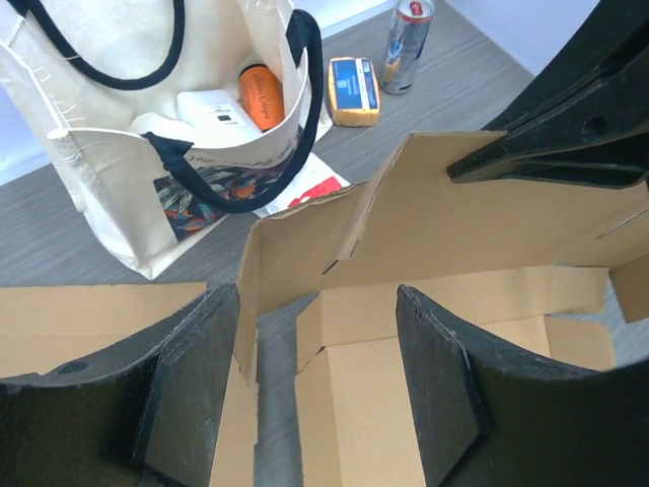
Q: To move the cardboard seen at (51, 325) closer to the middle of the picture, which way would it have to go, left or right?
A: right
Q: If the cardboard seen at (51, 325) were shoved to the left across the picture, would it head toward the edge or the middle?
A: the edge
Q: Which way should the box seen at (510, 254) be pushed to move it toward the middle of the photo, right or left?
A: left
